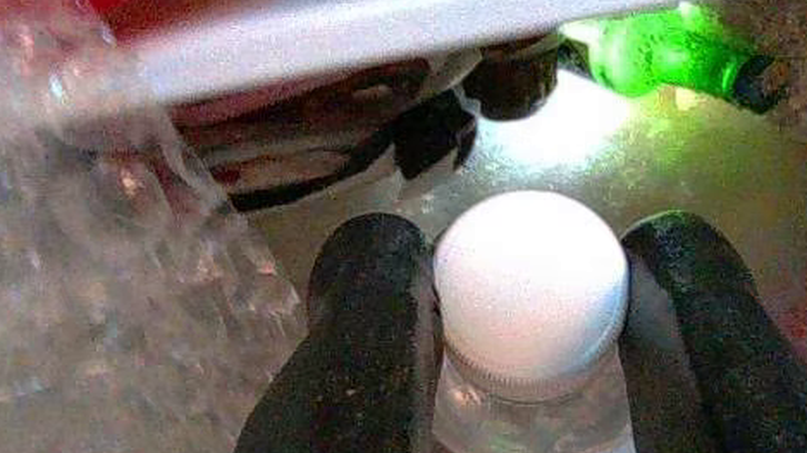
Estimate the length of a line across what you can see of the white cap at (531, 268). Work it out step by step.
Physical size ≈ 2.9 cm
Opposite edges: (531, 192), (531, 400)
Size in the image = 400 − 192 = 208 px
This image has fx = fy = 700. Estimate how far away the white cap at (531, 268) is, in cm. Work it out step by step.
Depth = focal length × physical size ÷ size in the image = 700 × 2.9 ÷ 208 = 9.8 cm
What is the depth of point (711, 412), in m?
0.06
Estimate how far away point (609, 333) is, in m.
0.09
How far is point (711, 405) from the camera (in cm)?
6.5
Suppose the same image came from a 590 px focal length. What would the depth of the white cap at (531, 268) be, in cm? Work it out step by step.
Depth = focal length × physical size ÷ size in the image = 590 × 2.9 ÷ 208 = 8.2 cm
